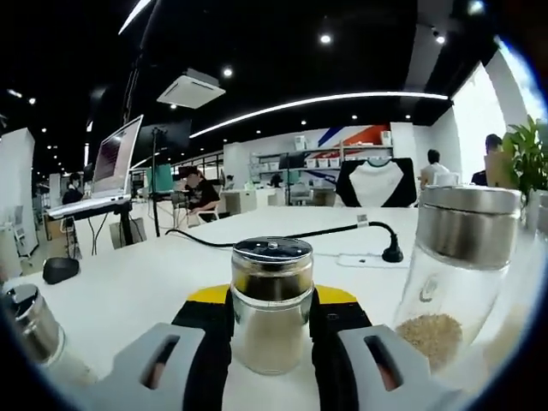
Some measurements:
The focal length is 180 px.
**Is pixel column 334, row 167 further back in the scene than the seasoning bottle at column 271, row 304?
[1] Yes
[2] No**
[1]

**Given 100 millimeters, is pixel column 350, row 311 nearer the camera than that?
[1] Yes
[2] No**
[1]

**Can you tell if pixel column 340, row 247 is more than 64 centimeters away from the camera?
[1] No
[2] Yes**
[1]

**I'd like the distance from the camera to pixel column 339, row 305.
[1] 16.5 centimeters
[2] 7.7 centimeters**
[2]

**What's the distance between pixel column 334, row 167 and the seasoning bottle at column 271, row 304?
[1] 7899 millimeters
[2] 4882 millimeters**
[2]

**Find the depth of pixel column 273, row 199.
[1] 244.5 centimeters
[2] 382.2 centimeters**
[2]

